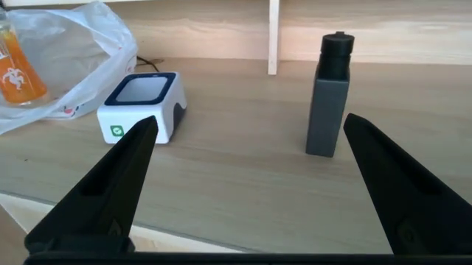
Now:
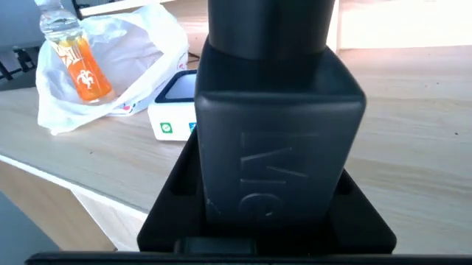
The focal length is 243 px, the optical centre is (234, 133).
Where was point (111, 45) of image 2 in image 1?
[46, 42]
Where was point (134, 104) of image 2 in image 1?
[77, 107]
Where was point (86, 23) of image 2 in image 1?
[14, 16]
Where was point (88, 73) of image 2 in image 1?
[18, 71]
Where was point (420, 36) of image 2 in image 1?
hidden
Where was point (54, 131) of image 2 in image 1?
out of view
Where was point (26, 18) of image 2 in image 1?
out of view
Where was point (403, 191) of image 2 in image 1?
[333, 179]
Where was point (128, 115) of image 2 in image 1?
[70, 119]
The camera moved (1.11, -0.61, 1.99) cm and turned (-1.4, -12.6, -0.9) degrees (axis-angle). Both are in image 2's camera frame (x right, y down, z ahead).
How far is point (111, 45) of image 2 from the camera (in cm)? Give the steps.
Same point in image 1: (46, 42)
Lens distortion: small
With the camera's turn undone = (46, 42) rotated by (1.4, 12.6, 0.9) degrees = (120, 45)
Disparity in x = 120 − 111 = 9 px, too small to triangulate
Depth by eye ≈ 59.2 cm
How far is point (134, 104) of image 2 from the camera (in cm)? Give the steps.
Same point in image 1: (77, 107)
Lens distortion: small
With the camera's turn undone = (77, 107) rotated by (1.4, 12.6, 0.9) degrees = (144, 102)
Disparity in x = 144 − 134 = 10 px
Pixels from centre = 144 − 234 = -90 px
Depth = (focal length × move right − pixels from centre × move ahead) ÷ disparity = (243 × 1.11 − (-90) × 1.99) ÷ 10 = (269.73 − (-179.1)) ÷ 10 = 448.83 ÷ 10 = 44.9 cm
